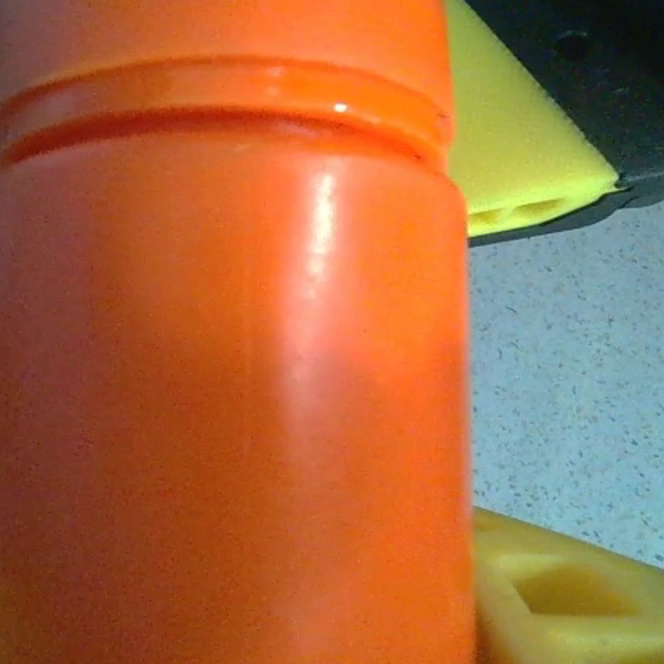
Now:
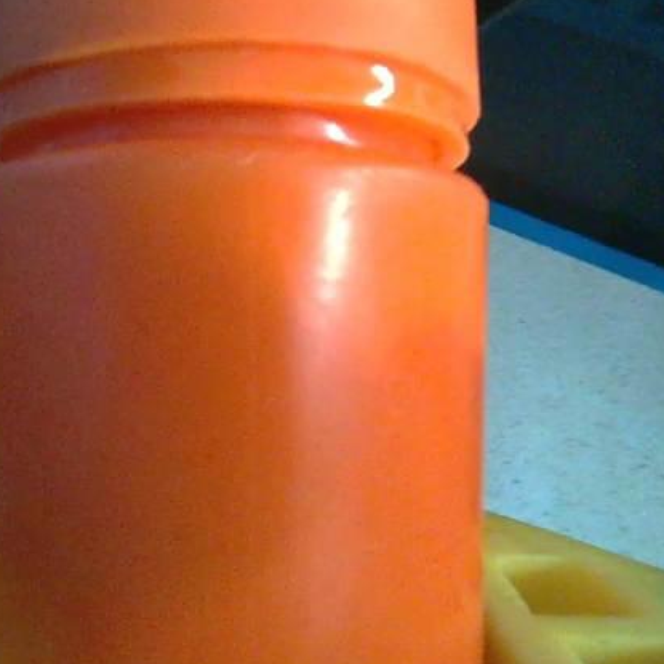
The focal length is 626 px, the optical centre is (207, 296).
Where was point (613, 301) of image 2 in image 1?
out of view
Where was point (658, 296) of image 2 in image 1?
out of view
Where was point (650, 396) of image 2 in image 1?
out of view
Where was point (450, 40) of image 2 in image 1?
moved
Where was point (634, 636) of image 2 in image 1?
on the gripper
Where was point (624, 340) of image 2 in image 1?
out of view
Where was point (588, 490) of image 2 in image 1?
out of view
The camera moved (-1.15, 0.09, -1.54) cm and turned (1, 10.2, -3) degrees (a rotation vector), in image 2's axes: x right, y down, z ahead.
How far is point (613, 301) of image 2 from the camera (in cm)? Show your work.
Same point in image 1: out of view, so can't triangulate
Depth by eye ≈ 54.6 cm
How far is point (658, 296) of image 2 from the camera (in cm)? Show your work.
Same point in image 1: out of view, so can't triangulate
Depth by eye ≈ 56.3 cm
